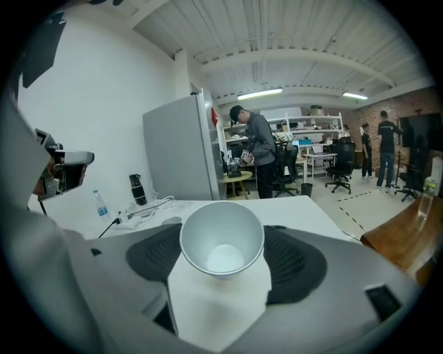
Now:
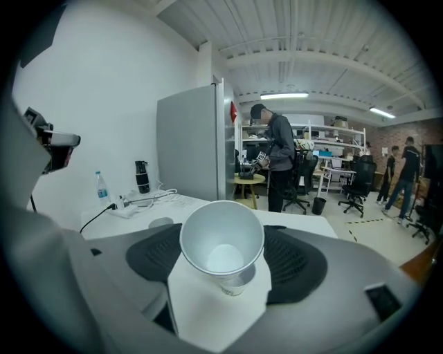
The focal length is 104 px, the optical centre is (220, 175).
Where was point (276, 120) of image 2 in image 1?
[254, 119]
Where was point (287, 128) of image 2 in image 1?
[265, 125]
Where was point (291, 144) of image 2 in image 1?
[270, 139]
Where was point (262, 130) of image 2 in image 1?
[243, 129]
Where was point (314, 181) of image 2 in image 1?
[298, 169]
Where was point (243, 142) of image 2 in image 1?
[227, 143]
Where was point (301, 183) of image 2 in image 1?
[286, 173]
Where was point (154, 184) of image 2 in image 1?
[149, 195]
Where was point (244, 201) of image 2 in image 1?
[237, 198]
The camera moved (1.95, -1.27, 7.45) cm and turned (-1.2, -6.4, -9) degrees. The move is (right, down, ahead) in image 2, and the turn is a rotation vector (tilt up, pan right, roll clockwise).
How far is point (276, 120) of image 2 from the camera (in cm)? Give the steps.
Match in image 1: (254, 119)
Lens distortion: too large to triangulate
Estimated depth ~ 94.7 cm
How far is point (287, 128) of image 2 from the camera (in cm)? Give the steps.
Match in image 1: (265, 125)
Lens distortion: too large to triangulate
Estimated depth ~ 89.4 cm
